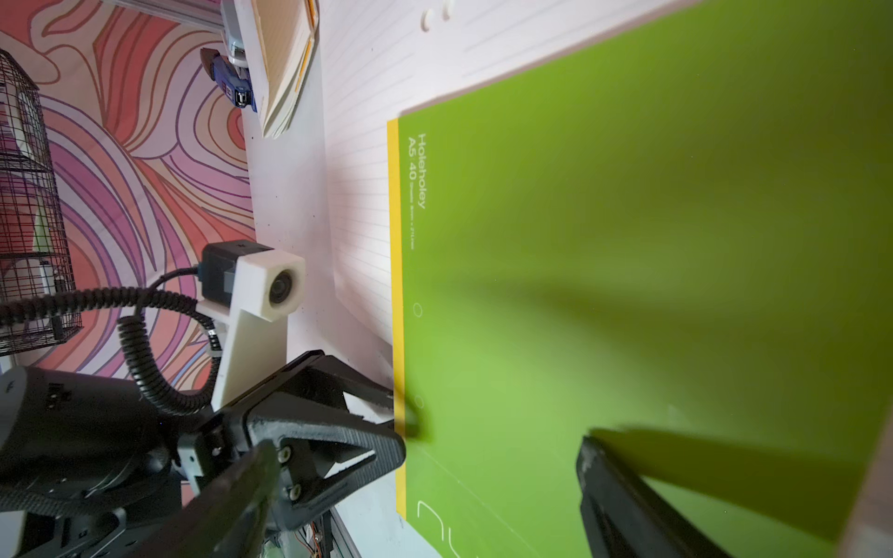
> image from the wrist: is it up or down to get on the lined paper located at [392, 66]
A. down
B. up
B.
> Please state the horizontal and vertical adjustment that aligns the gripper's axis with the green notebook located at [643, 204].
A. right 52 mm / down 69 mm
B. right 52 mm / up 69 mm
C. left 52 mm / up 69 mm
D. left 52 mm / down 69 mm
B.
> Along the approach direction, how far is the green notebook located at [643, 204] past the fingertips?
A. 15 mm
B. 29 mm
A.
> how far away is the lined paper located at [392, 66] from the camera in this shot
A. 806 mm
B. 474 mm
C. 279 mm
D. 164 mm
D.
